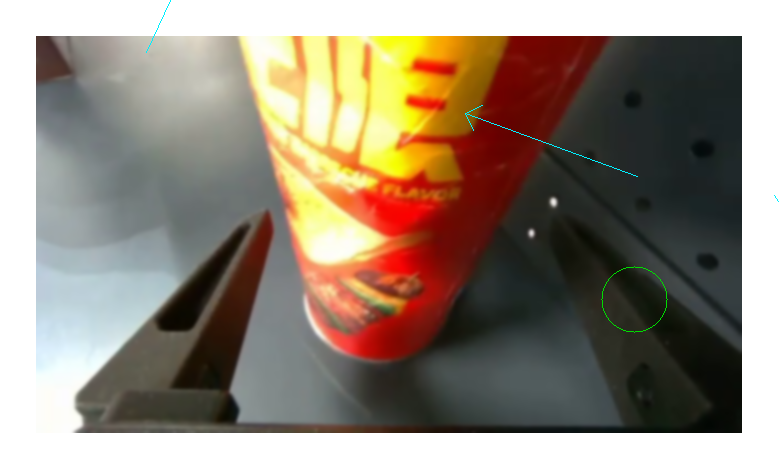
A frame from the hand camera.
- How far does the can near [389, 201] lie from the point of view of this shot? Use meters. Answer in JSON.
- {"result_m": 0.070}
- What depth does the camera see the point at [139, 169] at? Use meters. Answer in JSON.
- {"result_m": 0.215}
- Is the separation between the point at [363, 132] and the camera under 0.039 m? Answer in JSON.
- {"result": false}
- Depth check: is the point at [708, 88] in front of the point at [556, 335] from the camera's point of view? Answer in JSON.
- {"result": true}
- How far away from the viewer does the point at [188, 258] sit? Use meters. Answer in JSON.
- {"result_m": 0.186}
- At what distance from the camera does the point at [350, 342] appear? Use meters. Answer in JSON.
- {"result_m": 0.137}
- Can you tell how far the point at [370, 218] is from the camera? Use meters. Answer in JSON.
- {"result_m": 0.075}
